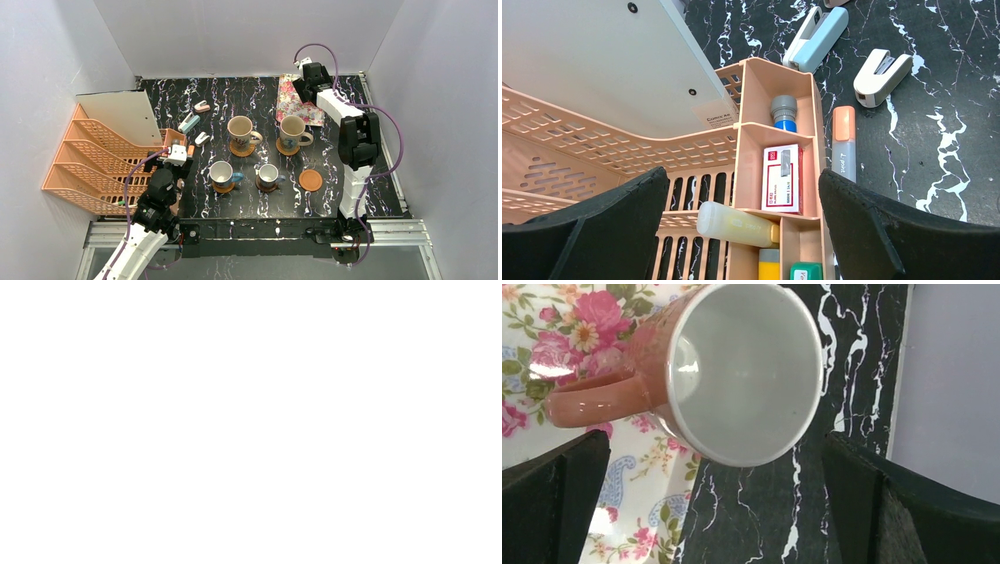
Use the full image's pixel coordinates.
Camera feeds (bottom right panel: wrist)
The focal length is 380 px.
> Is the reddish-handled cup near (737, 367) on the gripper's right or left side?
Right
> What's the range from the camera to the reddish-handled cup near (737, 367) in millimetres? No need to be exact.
225 mm
